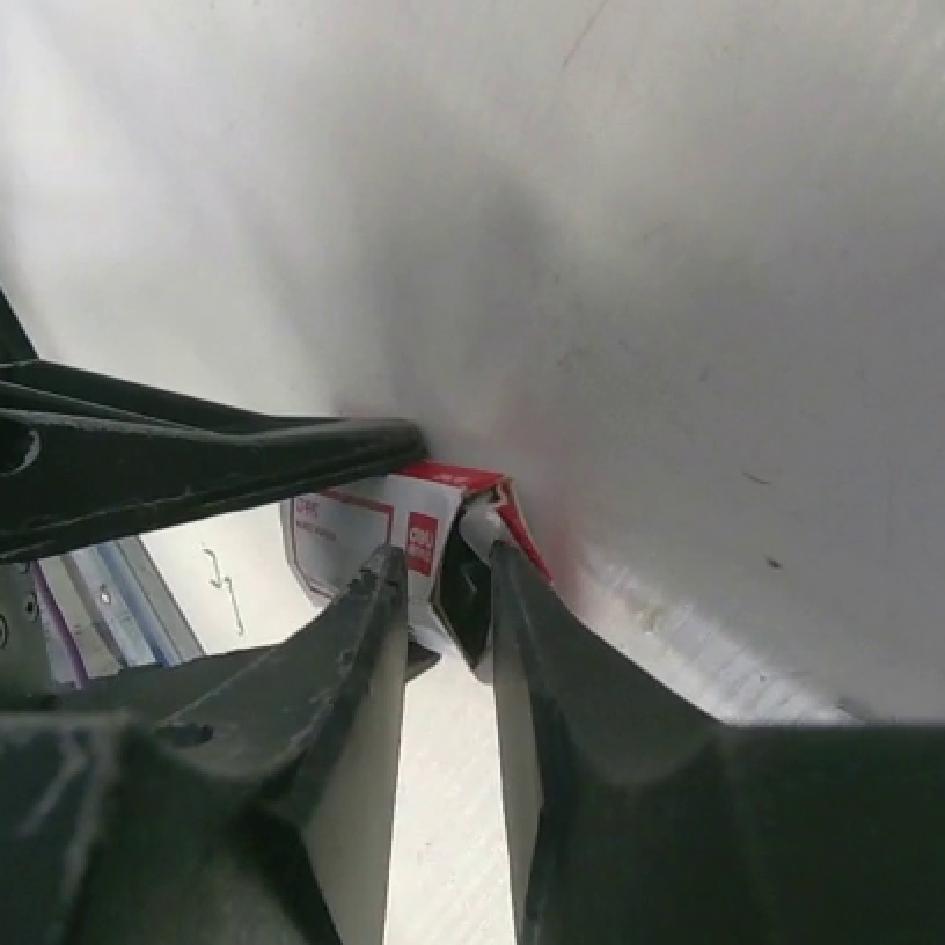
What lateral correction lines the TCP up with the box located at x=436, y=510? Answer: I'd say 0.1 inches to the left.
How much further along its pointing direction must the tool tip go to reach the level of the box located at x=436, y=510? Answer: 0.4 inches from the fingertips.
